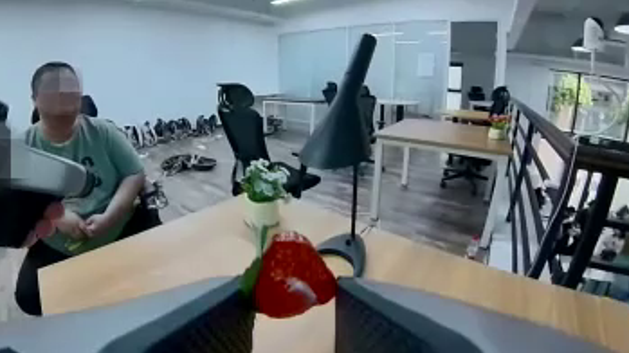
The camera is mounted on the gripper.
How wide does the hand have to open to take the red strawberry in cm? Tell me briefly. Around 2.8 cm across.
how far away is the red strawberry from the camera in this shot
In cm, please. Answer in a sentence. Its depth is about 9.6 cm.
